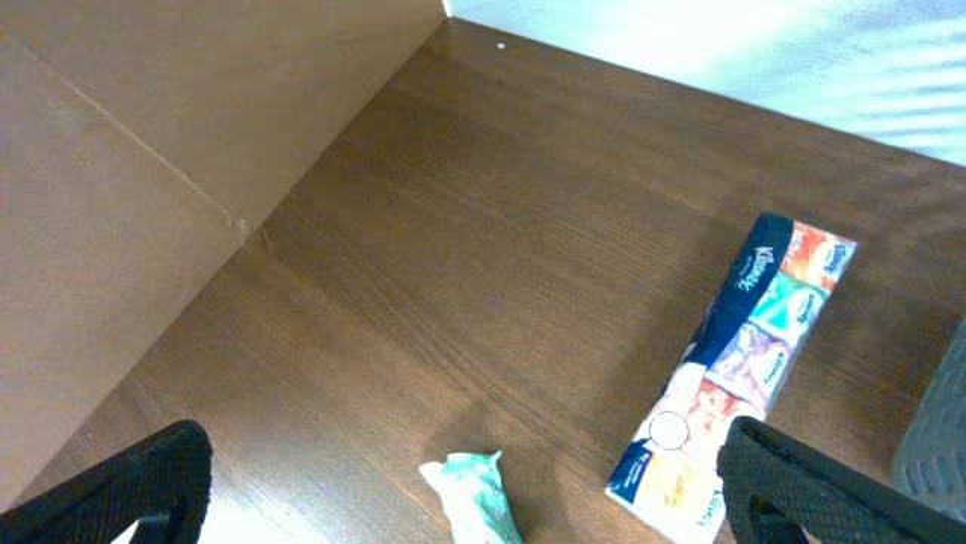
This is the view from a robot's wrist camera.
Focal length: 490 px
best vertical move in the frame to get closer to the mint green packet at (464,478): down
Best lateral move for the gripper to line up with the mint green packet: left.
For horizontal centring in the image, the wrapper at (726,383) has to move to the left.
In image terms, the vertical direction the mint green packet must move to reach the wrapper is up.
